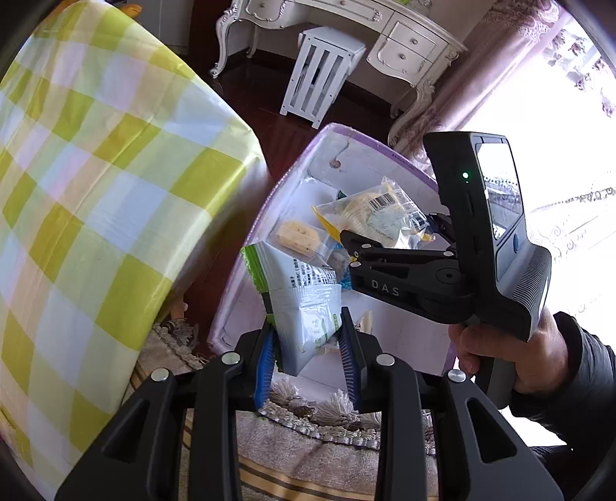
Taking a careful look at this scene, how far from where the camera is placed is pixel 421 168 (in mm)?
1054

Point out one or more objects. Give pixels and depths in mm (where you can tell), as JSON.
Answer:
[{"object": "fringed rug", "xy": [308, 436], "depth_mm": 107}, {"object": "yellow checked cloth", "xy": [96, 193]}]

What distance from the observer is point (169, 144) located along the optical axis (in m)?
0.168

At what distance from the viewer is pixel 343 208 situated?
21.7 cm

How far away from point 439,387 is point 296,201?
12.78 inches

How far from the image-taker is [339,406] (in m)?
0.143

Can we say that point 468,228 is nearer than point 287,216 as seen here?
Yes

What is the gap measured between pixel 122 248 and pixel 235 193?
0.363 ft

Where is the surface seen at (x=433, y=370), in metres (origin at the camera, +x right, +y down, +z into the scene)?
(0.151, 0.138, 0.235)

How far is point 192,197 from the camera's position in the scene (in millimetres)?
161

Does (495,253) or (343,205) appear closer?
(495,253)

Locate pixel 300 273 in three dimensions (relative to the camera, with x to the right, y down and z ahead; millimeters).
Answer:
(-4, 7, 104)

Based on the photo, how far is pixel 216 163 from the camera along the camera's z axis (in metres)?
0.178

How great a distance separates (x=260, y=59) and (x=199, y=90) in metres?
1.718

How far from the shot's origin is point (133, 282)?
0.127 metres

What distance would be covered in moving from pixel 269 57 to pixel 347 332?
6.237 ft

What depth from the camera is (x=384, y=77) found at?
121.0 centimetres

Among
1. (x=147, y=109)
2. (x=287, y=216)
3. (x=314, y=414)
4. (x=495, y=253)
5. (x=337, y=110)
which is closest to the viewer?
(x=495, y=253)
